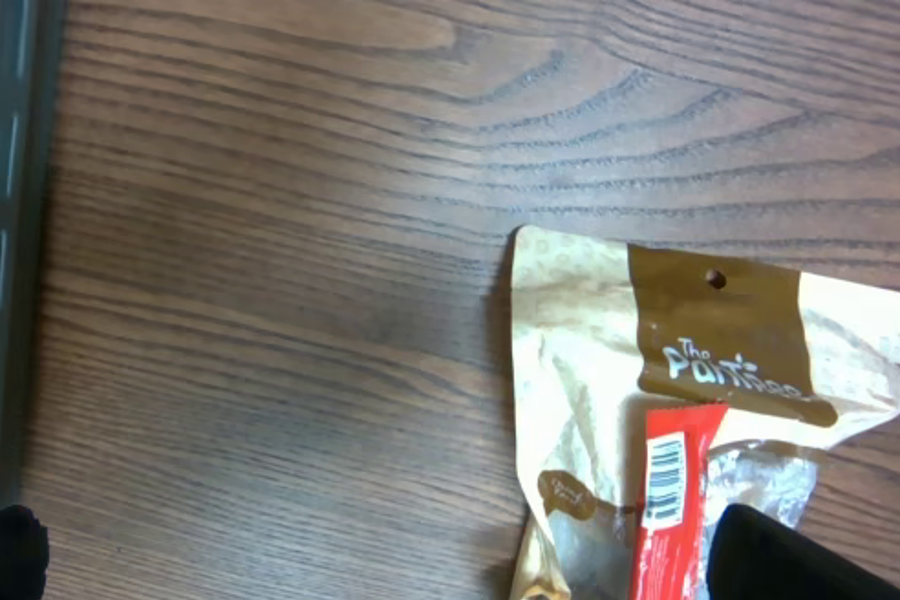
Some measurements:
Measuring sideways from the tan snack pouch at pixel 652,328, which edge of the frame, left or right, could a ruler reach only in the longest distance?
Answer: left
Coming at the tan snack pouch at pixel 652,328 from the side opposite the gripper: is that from the left or right in the image?
Answer: right
